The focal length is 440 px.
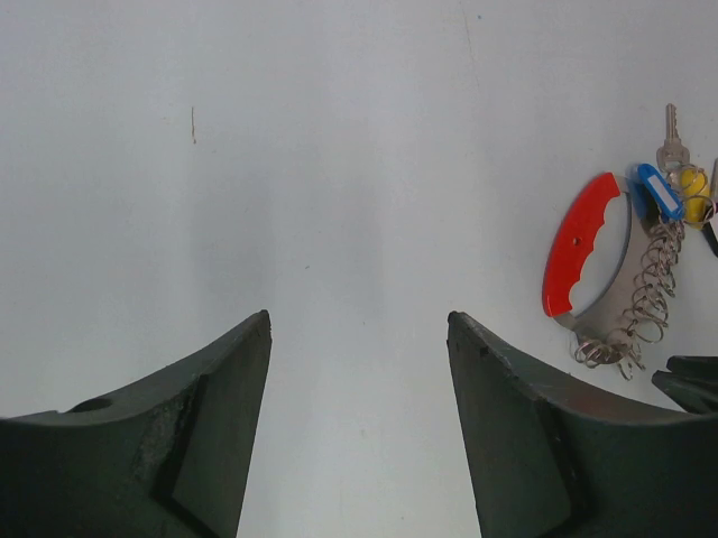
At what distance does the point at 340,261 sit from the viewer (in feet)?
1.006

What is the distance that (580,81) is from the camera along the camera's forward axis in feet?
1.079

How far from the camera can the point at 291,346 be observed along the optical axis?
303mm

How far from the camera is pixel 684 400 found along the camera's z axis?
0.282 metres

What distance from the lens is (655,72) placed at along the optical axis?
336 mm

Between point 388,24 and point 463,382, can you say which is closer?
point 463,382

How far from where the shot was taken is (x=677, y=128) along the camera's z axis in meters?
0.339

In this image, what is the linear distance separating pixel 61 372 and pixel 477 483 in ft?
0.925

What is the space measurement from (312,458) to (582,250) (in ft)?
0.818

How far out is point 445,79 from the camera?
0.316 meters

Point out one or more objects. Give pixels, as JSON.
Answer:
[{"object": "keyring", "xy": [574, 241]}]

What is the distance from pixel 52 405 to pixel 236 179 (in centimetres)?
19.0

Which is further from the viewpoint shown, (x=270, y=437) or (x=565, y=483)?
(x=270, y=437)

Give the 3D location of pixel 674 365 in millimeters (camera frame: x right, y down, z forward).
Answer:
(216, 65, 300)

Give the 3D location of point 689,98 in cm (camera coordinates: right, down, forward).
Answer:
(25.6, -13.7, 34.0)

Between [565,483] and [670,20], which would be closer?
[565,483]

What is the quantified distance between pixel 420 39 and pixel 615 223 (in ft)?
0.661

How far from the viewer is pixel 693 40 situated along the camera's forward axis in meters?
0.339
